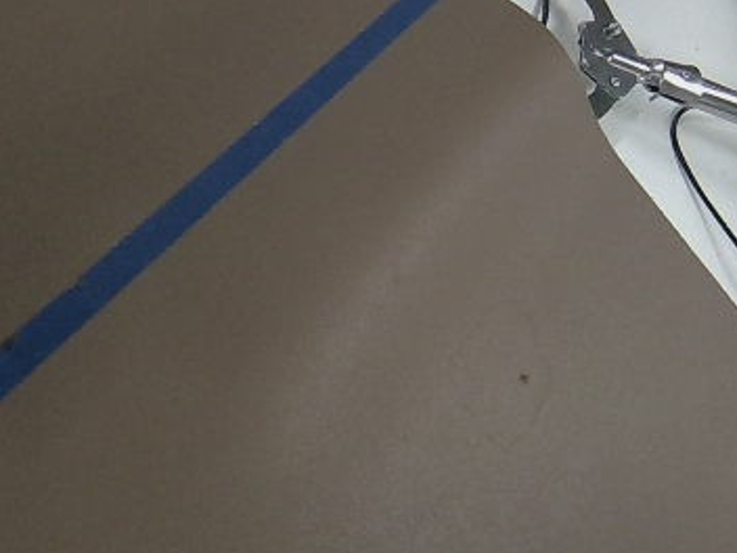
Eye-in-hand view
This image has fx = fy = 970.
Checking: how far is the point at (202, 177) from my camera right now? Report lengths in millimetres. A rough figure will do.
289 mm
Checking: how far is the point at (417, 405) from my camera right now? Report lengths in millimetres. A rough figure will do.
309 mm
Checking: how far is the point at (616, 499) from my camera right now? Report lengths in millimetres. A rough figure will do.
347 mm
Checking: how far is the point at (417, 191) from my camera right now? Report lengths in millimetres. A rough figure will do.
334 mm
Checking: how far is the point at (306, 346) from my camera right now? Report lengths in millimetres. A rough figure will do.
292 mm
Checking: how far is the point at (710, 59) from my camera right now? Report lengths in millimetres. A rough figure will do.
666 mm
